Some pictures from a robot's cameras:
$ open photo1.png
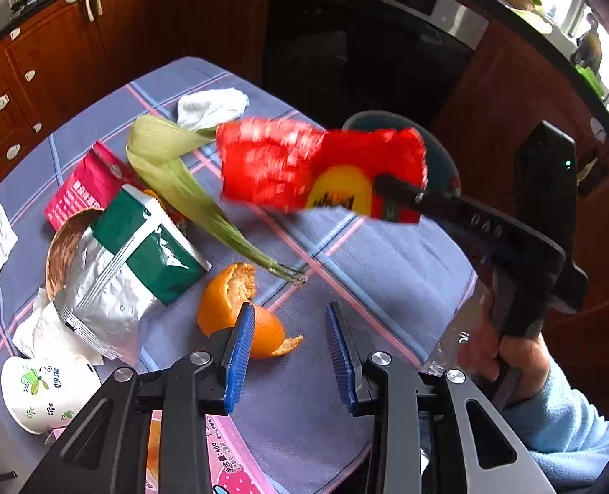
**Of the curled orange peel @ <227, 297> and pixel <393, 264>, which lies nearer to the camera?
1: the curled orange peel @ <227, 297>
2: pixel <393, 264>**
1

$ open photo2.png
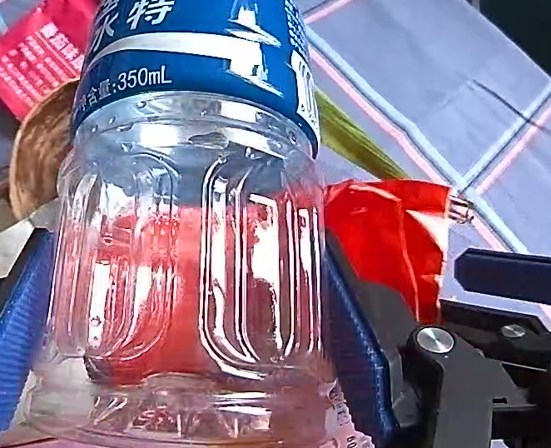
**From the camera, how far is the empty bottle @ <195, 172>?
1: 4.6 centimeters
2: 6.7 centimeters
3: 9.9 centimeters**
3

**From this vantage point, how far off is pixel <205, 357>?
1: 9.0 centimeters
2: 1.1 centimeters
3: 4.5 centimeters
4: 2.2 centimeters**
1

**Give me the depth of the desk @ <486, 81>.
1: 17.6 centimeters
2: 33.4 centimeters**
2

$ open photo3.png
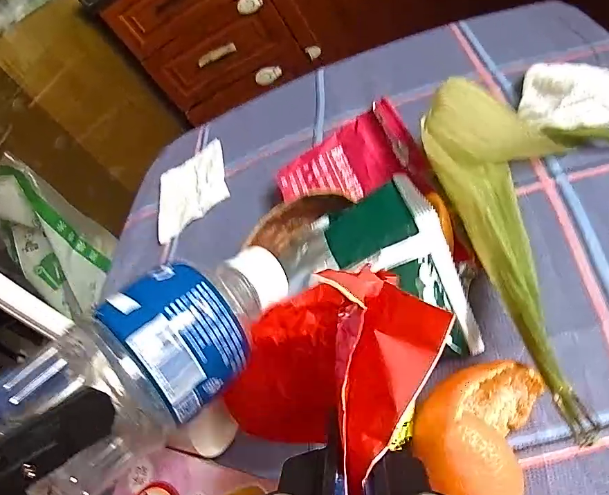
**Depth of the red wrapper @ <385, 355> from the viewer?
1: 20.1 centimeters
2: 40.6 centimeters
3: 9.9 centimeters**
3

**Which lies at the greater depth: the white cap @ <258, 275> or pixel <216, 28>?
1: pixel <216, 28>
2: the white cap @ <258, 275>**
1

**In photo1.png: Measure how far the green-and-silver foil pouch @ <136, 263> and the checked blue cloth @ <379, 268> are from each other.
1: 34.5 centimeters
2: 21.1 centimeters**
2

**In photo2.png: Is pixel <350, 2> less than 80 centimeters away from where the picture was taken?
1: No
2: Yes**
2

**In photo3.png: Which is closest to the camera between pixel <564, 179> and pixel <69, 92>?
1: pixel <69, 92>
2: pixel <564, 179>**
2

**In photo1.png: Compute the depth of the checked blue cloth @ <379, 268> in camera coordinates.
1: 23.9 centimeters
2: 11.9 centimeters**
1

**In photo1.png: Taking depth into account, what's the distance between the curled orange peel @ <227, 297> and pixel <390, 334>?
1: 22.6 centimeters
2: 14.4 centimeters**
2

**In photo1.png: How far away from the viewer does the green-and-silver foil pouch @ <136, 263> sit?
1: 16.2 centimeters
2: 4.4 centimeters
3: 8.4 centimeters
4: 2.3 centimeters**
1

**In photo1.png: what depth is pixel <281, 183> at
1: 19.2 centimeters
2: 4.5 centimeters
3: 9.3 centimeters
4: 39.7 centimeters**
1

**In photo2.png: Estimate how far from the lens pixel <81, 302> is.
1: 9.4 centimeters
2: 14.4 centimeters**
1

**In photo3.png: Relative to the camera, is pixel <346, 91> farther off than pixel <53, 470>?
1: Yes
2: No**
1

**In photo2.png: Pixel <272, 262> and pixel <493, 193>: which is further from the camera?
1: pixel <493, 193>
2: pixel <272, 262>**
1

